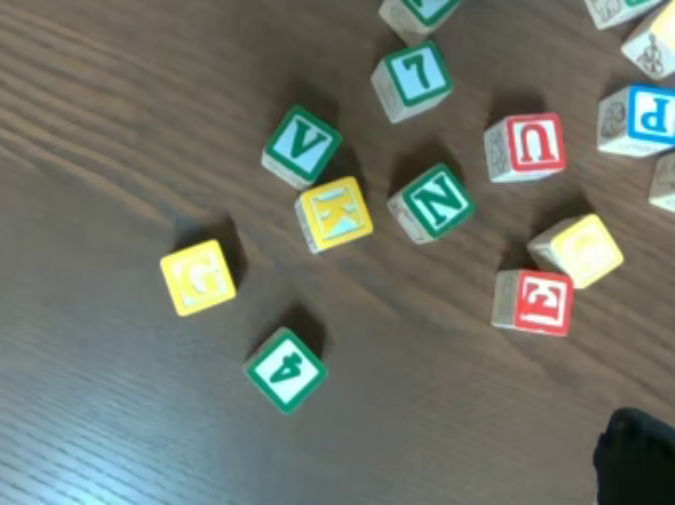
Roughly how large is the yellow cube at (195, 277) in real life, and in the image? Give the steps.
True span ≈ 3.0 cm
Endpoints: (169, 288), (227, 266)
Span in the image = √((227 − 169)² + (288 − 266)²) = 62 px
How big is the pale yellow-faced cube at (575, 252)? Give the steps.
True span ≈ 3.4 cm
Endpoints: (552, 267), (608, 232)
Span in the image = √((608 − 552)² + (267 − 232)²) = 66 px
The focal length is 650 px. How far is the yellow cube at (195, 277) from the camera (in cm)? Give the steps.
Depth = focal length × true span ÷ span in the image = 650 × 3.0 ÷ 62 = 31.5 cm
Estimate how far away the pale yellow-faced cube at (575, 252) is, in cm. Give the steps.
Depth = focal length × true span ÷ span in the image = 650 × 3.4 ÷ 66 = 33.5 cm
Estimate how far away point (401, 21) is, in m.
0.357
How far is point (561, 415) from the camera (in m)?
0.354
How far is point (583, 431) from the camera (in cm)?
35.4
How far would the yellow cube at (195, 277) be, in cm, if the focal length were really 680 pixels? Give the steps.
Depth = focal length × true span ÷ span in the image = 680 × 3.0 ÷ 62 = 32.9 cm
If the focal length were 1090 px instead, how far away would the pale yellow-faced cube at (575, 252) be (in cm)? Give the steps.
Depth = focal length × true span ÷ span in the image = 1090 × 3.4 ÷ 66 = 56.2 cm
